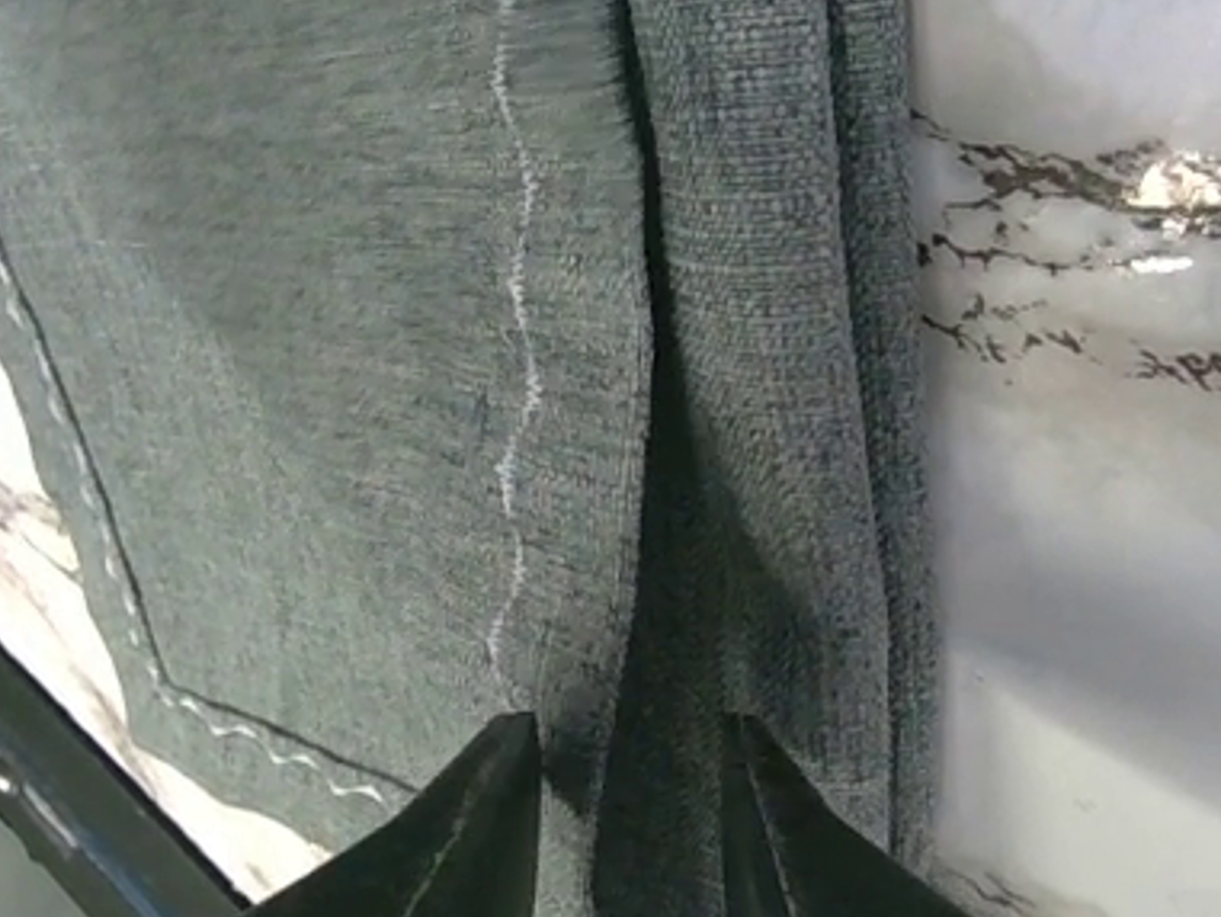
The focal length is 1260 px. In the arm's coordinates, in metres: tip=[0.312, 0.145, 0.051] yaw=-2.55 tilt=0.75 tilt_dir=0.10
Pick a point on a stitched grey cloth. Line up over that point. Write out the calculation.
Stitched grey cloth: at (418, 184)
Where the gripper would land: (755, 647)
Error right in the picture ≈ -0.068 m
Error up in the picture ≈ 0.049 m
Picture right, in the arm's axes = (cos(yaw), sin(yaw)) = (cos(-2.55), sin(-2.55)) = (-0.830, -0.558)
Picture up, in the arm's axes = (-sin(yaw), cos(yaw)) = (0.558, -0.830)
Move = error right × picture right + error up × picture up = -0.068 × (-0.830, -0.558) + 0.049 × (0.558, -0.830) = (0.084, -0.003) m
Goal = tip + move = (0.312, 0.145) + (0.084, -0.003) = (0.396, 0.142) m
Length of the move = √(0.084² + (-0.003)²) = 0.084 m
Lined up before the move (within 0.02 m)? 0.084 ≥ 0.02, so no
